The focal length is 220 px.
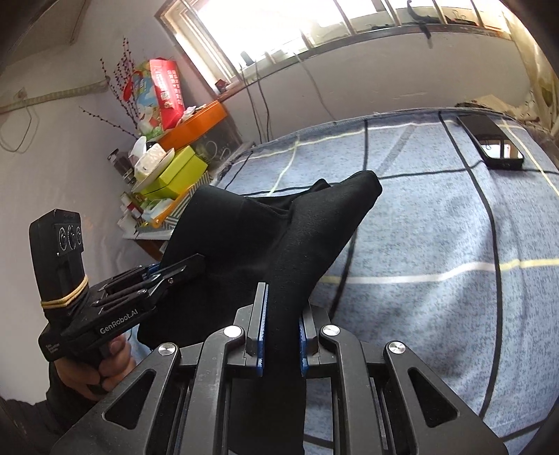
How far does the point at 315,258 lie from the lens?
13.3 cm

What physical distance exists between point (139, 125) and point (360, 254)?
835 mm

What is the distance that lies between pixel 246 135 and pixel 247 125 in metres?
0.047

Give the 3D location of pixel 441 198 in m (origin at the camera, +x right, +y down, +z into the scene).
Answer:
(0.187, -0.041, 0.193)

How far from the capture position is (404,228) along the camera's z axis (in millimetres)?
203

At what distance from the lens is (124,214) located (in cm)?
91.8

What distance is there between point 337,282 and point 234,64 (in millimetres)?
768

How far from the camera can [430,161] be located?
0.240 m

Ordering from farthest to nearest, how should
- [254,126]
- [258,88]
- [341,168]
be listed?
[254,126], [258,88], [341,168]

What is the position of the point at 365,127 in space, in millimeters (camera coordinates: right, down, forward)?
(173, -211, 362)

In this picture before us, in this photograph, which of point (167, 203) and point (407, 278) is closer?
point (407, 278)

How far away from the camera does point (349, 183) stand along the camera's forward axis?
0.156 metres

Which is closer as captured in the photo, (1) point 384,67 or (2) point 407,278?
(2) point 407,278

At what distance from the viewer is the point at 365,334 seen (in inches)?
6.06

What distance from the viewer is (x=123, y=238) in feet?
3.094

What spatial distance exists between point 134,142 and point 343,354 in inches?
47.33

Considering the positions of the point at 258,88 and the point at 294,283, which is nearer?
the point at 294,283

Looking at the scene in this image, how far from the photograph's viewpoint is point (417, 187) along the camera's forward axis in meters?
0.224

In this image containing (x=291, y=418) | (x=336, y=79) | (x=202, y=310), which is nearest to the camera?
(x=291, y=418)

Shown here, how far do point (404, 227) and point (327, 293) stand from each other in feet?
0.356

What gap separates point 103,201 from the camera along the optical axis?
862mm

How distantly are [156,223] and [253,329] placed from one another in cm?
54.2

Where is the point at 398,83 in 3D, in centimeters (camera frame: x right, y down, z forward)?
(33.4, -41.8, 41.9)
